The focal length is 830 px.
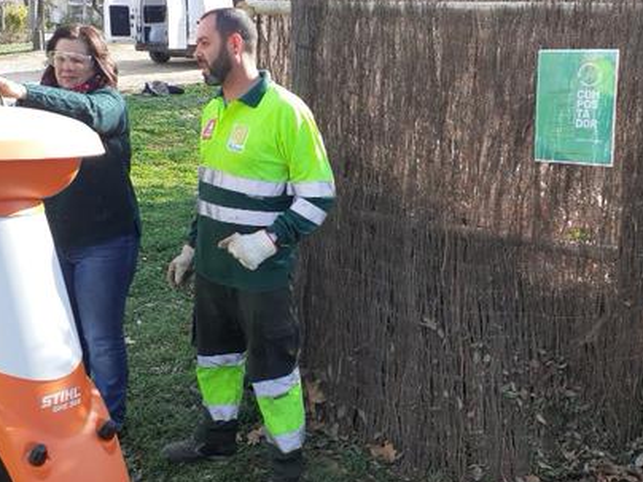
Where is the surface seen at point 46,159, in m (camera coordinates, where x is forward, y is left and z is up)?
(2.75, 0.90, 0.27)

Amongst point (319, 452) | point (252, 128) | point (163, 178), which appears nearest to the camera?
point (252, 128)

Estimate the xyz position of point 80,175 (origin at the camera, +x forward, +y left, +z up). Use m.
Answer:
(3.70, 1.07, 0.29)

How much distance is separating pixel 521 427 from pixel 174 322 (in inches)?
107

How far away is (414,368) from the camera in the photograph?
4.05 meters

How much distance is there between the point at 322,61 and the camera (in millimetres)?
4215

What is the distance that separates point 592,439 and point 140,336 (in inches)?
117

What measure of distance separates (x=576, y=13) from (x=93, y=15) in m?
46.4

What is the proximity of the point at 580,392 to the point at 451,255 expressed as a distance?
0.85 m

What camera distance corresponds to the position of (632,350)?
3646 millimetres

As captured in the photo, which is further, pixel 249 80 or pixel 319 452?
pixel 319 452

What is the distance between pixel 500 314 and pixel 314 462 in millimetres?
1149

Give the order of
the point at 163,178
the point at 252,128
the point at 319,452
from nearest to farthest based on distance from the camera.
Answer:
the point at 252,128
the point at 319,452
the point at 163,178

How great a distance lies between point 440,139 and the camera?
3922 millimetres

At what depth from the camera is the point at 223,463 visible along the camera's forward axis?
3.99m

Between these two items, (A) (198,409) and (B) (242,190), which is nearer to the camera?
(B) (242,190)

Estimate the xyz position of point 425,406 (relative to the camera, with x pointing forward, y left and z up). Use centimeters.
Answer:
(399, -50, -80)

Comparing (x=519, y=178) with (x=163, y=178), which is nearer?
(x=519, y=178)

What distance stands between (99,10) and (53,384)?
44.0 meters

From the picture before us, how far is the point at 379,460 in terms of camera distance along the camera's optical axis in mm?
4037

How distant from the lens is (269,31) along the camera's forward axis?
4756mm

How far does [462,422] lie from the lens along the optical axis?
3.89 metres

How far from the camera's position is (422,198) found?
13.2 ft
